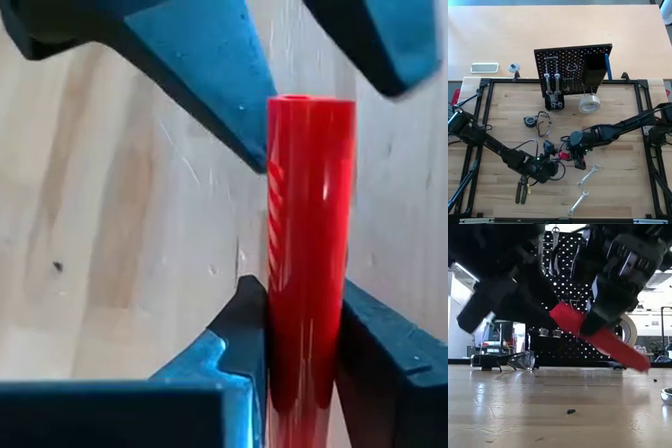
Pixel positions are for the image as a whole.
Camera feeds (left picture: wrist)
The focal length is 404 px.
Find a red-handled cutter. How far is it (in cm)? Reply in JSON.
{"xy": [310, 236], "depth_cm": 7.6}
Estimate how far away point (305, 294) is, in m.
0.079
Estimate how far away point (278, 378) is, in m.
0.085
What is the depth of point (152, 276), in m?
0.191
